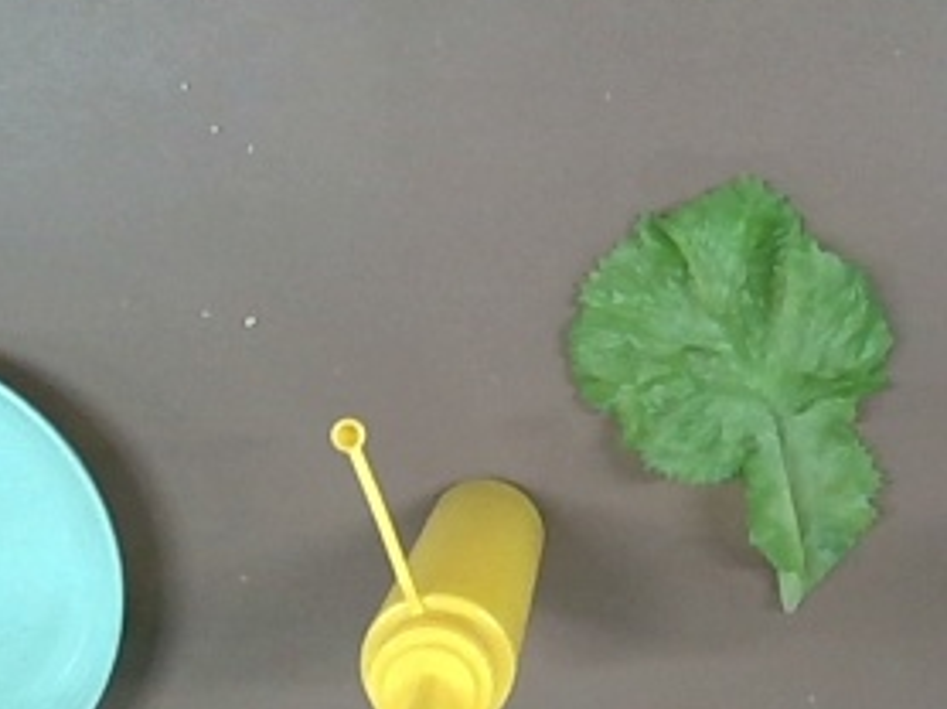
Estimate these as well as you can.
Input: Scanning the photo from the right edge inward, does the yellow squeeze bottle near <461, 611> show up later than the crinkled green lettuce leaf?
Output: yes
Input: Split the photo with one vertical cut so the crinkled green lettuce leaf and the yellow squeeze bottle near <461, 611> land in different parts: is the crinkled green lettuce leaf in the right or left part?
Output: right
